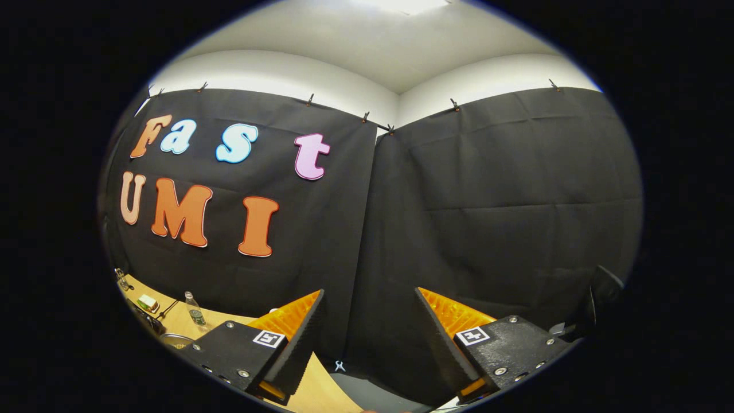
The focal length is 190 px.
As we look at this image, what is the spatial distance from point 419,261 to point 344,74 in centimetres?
236.6

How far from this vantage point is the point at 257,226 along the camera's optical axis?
2.124 feet

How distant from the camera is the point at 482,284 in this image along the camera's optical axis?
45.1 centimetres

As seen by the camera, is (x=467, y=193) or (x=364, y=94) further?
(x=364, y=94)

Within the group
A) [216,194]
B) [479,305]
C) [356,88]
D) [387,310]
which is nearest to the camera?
[479,305]

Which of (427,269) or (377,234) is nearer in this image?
(427,269)

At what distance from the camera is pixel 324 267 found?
2.568 feet

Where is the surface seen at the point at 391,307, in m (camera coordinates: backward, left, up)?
(-0.675, -0.101, -0.474)

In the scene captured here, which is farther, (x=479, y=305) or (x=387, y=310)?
(x=387, y=310)

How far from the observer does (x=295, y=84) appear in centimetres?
134.7

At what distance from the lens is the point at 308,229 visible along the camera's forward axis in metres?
0.77

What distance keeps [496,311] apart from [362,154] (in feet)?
3.30

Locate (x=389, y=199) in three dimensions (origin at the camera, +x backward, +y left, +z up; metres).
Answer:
(-0.908, -0.106, 0.063)

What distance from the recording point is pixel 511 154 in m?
0.45

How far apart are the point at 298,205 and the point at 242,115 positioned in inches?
24.51

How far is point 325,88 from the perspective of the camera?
1.52m

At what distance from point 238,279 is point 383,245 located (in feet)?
2.28

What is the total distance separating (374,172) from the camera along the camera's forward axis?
3.312 feet

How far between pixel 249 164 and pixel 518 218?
1.02m

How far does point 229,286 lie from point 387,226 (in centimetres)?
81.0

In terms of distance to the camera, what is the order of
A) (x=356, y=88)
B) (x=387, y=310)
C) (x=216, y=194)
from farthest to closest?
(x=356, y=88), (x=387, y=310), (x=216, y=194)

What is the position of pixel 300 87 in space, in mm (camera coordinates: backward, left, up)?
(-1377, 704, 1450)

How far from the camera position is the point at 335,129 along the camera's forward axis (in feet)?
2.92
